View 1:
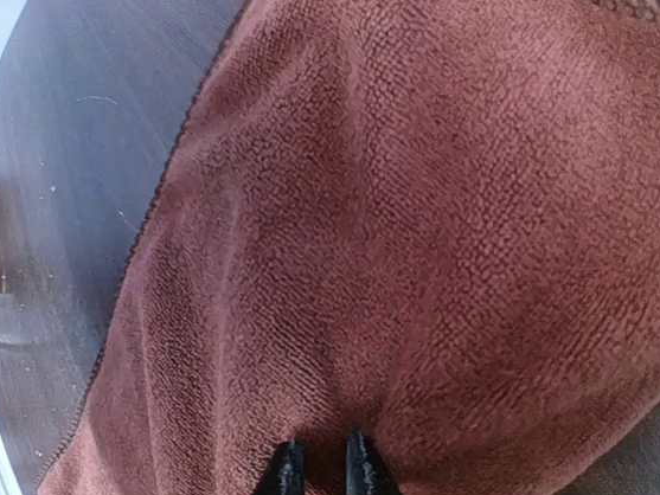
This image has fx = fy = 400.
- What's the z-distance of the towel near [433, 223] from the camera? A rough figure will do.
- ~87 mm
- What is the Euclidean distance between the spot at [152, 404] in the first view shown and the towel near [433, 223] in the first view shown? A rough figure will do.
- ~110 mm
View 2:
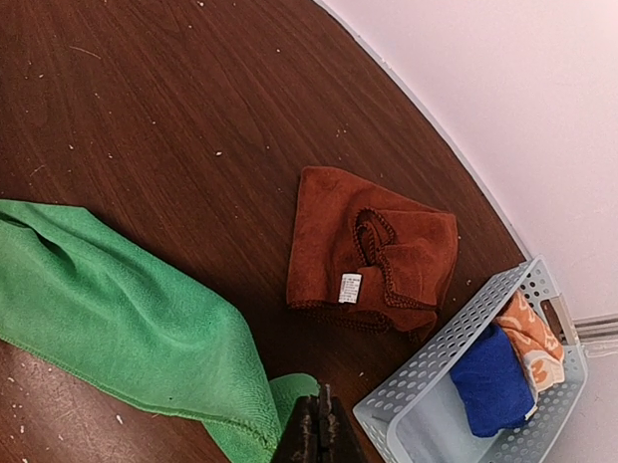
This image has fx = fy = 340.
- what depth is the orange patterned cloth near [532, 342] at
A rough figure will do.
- ~310 mm
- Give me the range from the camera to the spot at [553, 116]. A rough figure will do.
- ~336 mm
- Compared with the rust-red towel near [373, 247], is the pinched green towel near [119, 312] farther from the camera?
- no
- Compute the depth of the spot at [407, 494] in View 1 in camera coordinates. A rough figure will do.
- ~82 mm
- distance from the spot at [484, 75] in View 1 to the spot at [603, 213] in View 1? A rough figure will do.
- ~41 mm
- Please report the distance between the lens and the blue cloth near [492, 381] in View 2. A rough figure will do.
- ~306 mm
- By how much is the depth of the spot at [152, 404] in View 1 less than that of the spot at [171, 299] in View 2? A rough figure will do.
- 133 mm
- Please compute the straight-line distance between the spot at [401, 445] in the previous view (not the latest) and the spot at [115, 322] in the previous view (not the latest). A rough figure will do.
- ~126 mm
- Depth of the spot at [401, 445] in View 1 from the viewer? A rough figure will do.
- ~83 mm
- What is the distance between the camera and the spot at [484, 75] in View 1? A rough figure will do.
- ~82 mm
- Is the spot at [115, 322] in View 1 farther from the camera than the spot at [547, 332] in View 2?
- no
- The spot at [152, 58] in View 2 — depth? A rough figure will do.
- ~337 mm
